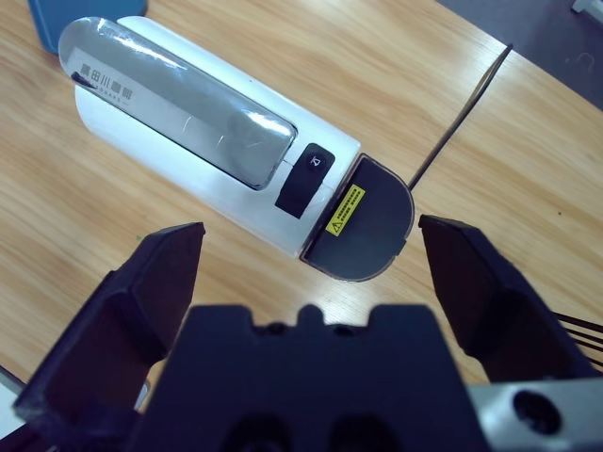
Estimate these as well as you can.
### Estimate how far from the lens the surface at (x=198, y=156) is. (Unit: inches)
7.4 inches

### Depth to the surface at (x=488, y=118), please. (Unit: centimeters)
40.6 centimeters

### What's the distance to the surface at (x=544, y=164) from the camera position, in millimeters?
405 millimeters

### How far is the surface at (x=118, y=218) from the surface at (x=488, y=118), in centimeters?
55.5 centimeters

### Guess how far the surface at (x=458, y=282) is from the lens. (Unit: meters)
0.092 meters

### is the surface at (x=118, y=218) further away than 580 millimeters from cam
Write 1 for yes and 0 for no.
0

